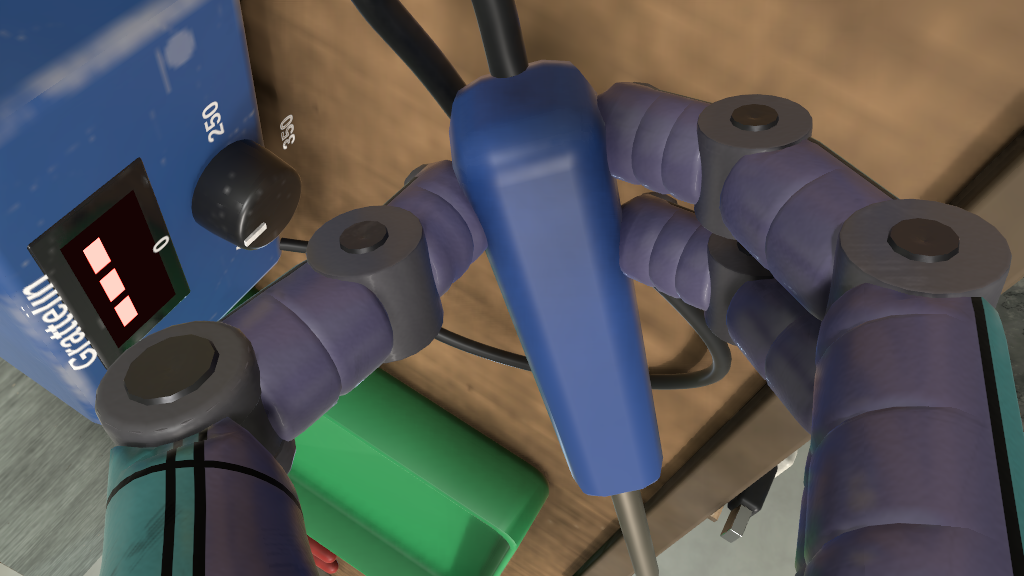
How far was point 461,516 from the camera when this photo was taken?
1.289ft

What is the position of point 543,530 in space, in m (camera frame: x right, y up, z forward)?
(0.014, -0.109, 0.353)

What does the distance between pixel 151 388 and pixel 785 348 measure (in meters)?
0.057

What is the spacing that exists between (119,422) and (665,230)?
2.31 inches

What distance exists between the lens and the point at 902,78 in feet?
0.395

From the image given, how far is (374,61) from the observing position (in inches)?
7.23

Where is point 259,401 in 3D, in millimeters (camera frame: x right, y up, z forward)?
(-22, -10, 69)

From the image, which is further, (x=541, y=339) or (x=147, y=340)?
(x=541, y=339)

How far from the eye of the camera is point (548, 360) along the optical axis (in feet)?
0.353

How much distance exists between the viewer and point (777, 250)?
0.067 metres

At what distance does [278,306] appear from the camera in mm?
73

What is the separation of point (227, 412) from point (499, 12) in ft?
0.143

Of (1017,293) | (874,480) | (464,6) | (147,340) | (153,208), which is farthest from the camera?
(1017,293)

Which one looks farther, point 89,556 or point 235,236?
point 89,556

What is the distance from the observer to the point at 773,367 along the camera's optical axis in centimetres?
7.7

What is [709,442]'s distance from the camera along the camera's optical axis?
22.3 centimetres

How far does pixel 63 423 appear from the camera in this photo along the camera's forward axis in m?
0.812

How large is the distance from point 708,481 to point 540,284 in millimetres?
154

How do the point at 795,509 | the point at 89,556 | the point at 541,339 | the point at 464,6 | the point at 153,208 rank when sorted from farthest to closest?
1. the point at 795,509
2. the point at 89,556
3. the point at 153,208
4. the point at 464,6
5. the point at 541,339

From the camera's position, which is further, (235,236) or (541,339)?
(235,236)

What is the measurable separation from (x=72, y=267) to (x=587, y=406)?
12.0 centimetres

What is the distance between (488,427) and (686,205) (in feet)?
0.532

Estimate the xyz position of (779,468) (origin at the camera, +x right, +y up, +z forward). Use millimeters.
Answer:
(82, -55, 241)
